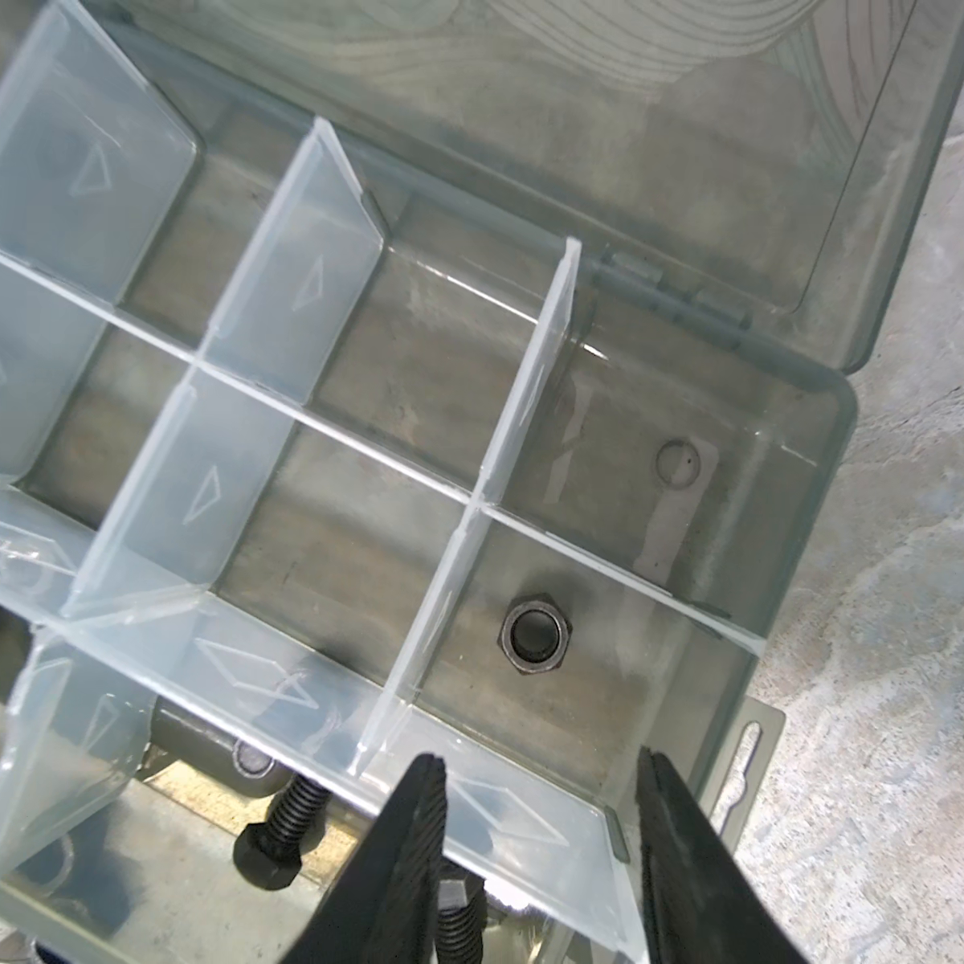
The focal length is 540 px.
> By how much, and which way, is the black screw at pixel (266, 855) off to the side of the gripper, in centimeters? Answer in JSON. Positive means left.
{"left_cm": 7.5}
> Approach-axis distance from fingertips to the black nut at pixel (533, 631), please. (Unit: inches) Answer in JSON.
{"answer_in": 2.8}
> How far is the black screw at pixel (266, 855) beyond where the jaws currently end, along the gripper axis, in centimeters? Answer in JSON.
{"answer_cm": 3.1}
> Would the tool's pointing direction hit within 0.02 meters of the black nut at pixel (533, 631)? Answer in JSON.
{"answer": false}
